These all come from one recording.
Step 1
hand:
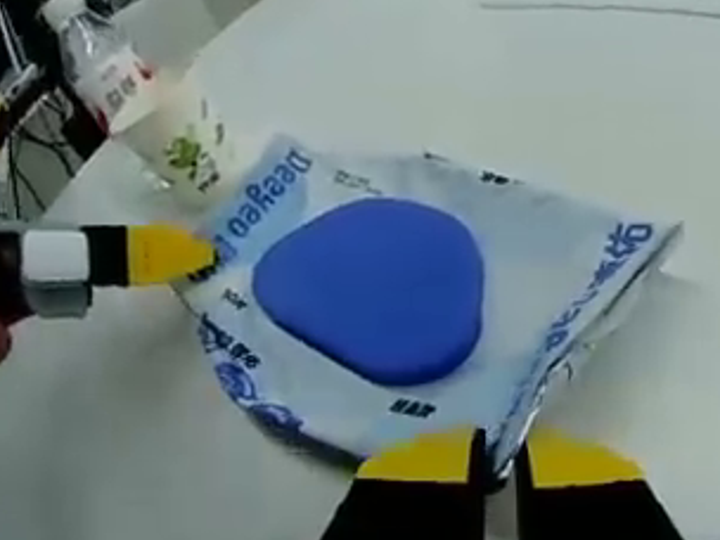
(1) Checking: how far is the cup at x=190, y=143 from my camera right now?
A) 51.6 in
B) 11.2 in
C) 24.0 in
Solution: B) 11.2 in
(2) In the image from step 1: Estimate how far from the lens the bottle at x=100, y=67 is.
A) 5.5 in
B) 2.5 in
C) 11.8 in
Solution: C) 11.8 in
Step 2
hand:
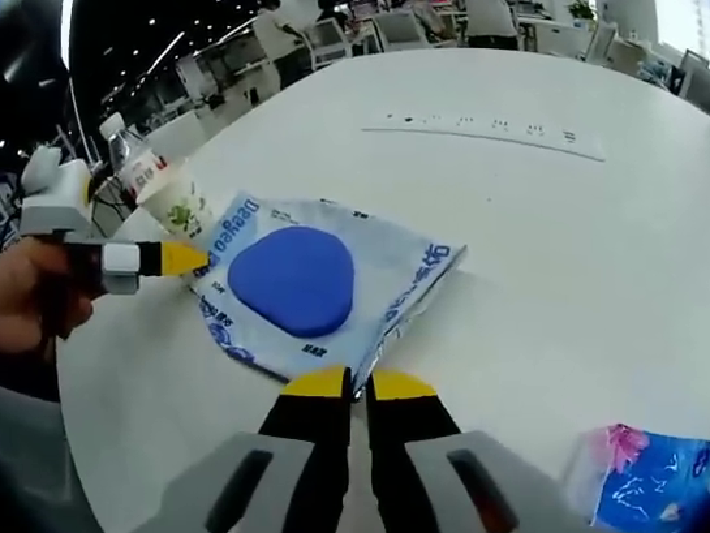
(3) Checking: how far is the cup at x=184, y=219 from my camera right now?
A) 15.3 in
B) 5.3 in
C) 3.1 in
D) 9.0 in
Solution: D) 9.0 in
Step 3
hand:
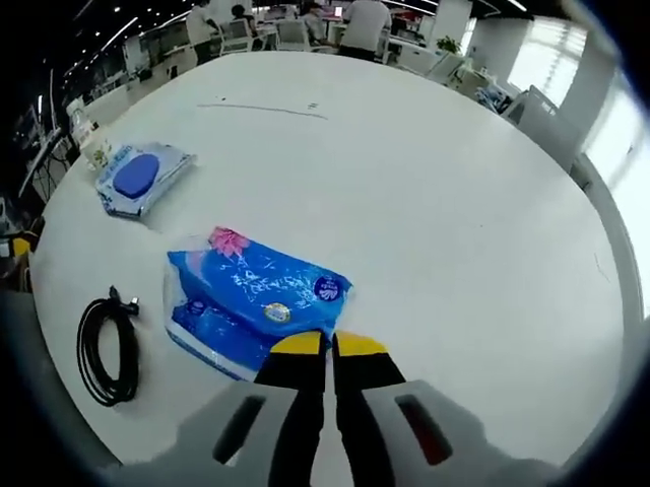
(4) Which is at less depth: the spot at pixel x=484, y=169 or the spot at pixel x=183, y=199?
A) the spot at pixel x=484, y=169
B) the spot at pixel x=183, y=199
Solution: B) the spot at pixel x=183, y=199
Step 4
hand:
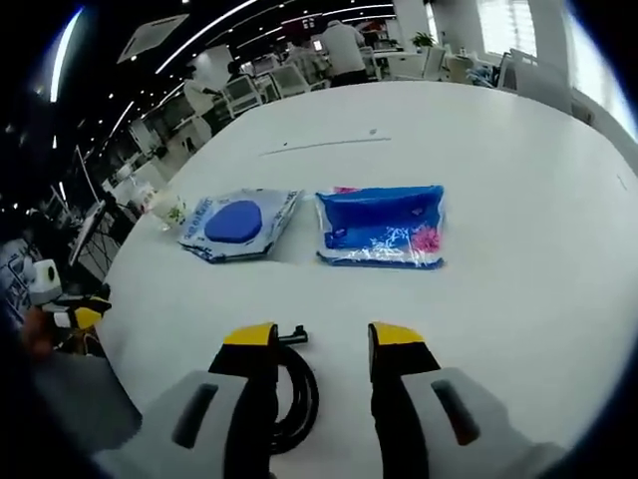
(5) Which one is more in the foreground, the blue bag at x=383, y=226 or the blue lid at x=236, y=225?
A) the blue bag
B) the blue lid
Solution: A) the blue bag
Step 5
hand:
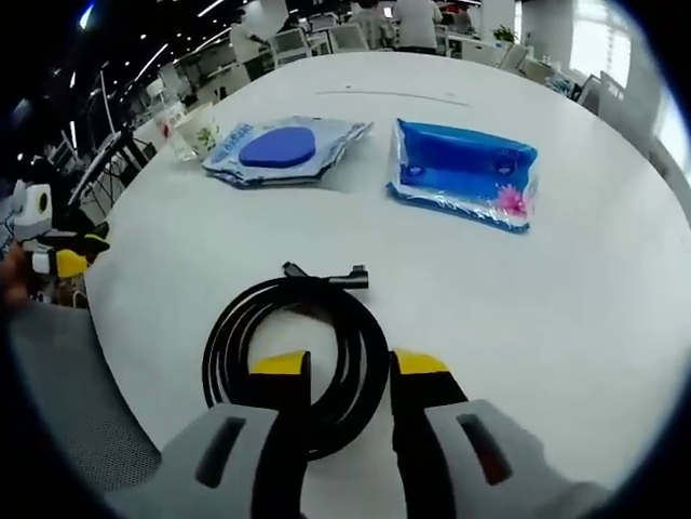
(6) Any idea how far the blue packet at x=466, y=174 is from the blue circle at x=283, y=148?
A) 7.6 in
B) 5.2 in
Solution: A) 7.6 in
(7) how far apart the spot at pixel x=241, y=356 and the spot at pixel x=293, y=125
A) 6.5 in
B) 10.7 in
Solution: B) 10.7 in
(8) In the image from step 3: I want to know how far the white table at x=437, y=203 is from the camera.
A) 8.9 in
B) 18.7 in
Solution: A) 8.9 in
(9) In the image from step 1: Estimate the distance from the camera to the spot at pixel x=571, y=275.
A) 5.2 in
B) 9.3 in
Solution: A) 5.2 in
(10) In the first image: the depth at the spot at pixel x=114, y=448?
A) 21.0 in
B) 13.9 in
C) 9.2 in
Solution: C) 9.2 in
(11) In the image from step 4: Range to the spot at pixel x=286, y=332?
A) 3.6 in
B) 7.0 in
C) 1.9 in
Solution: B) 7.0 in
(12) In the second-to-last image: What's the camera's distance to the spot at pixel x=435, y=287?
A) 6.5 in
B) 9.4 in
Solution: A) 6.5 in
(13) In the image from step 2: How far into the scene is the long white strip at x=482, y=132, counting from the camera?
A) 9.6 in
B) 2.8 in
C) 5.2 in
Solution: A) 9.6 in
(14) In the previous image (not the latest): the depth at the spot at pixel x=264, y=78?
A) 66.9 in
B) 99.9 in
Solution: B) 99.9 in
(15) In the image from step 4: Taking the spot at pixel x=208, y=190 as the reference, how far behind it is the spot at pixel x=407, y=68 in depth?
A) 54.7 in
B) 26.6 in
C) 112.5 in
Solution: A) 54.7 in
